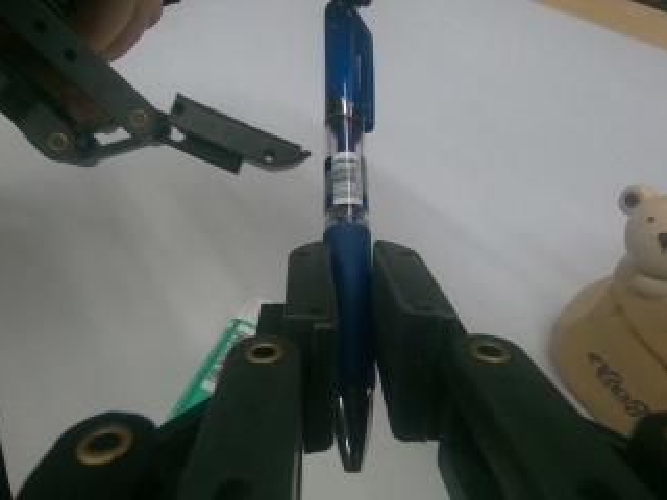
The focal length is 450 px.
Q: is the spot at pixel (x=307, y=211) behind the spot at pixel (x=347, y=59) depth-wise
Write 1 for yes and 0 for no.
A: 1
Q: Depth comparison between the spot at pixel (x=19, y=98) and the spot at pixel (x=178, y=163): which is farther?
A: the spot at pixel (x=178, y=163)
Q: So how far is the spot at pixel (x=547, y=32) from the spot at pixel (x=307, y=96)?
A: around 215 mm
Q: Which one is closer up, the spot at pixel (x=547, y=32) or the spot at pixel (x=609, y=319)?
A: the spot at pixel (x=609, y=319)
